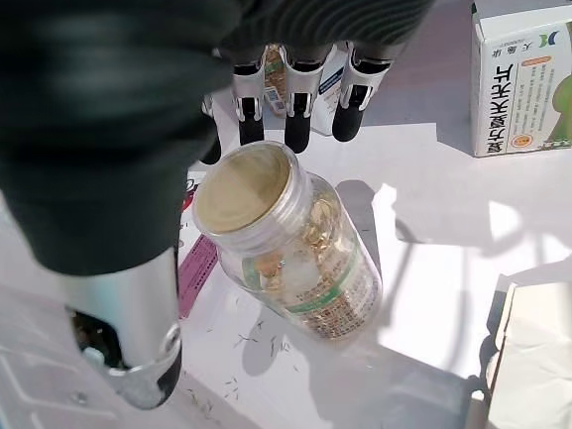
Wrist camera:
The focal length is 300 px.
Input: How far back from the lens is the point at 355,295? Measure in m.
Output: The depth is 0.137 meters.
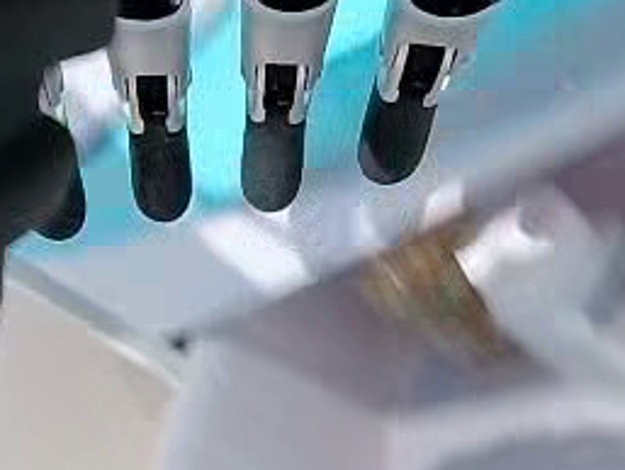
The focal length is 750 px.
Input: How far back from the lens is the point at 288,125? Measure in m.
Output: The depth is 0.149 meters.
